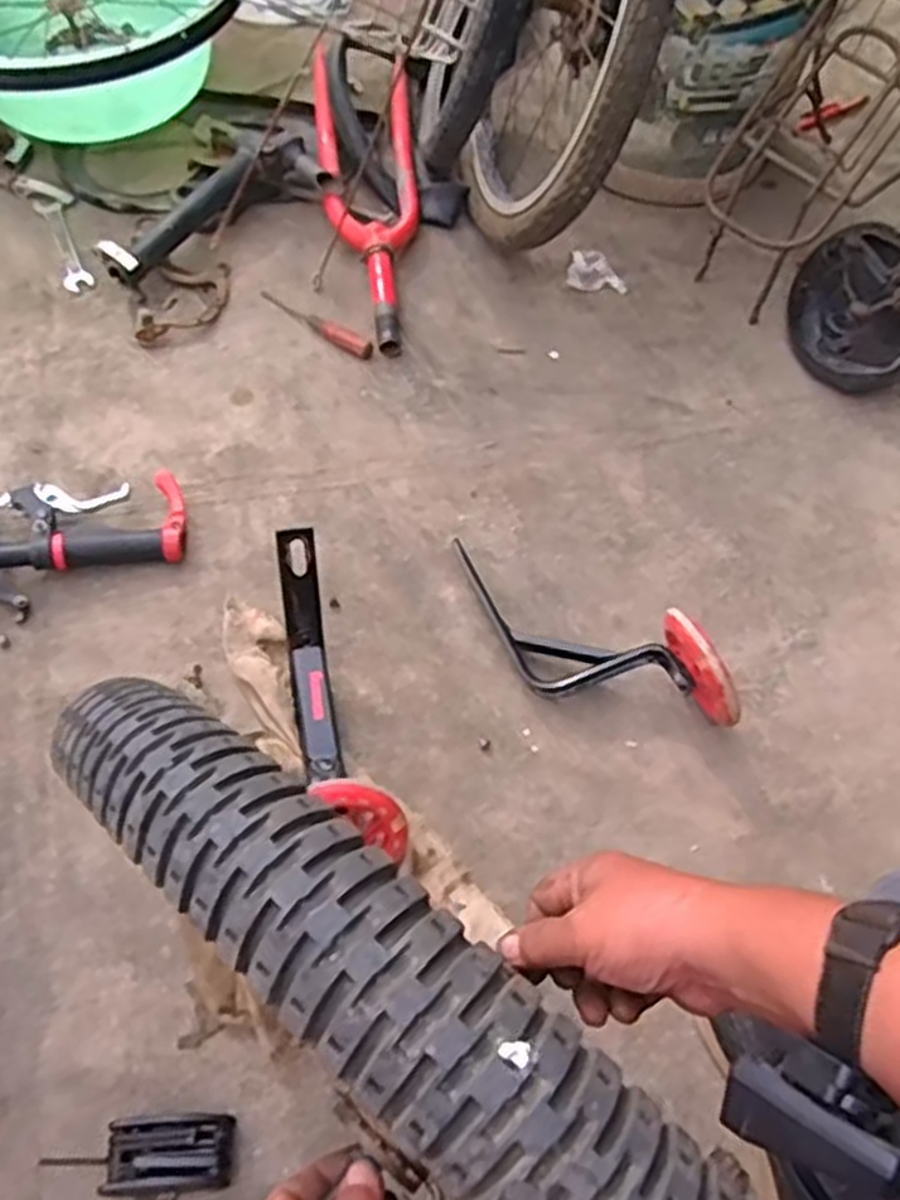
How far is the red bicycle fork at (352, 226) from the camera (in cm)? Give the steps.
Opposite edges: (320, 46), (395, 353)
Physical size ≈ 35.0 cm
Size in pixels = √((395 − 320)² + (353 − 46)²) = 316 px
Focal length ≈ 930 px
Distance from the camera = focal length × physical size / size in pixels = 930 × 35.0 / 316 = 103.0 cm
